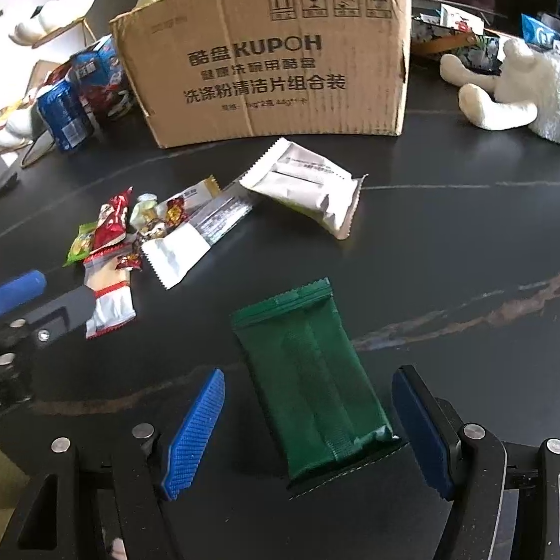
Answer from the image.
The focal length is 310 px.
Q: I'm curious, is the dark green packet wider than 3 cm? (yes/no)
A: yes
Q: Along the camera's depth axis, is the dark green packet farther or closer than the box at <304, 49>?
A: closer
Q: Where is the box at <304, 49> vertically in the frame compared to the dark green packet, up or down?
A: up
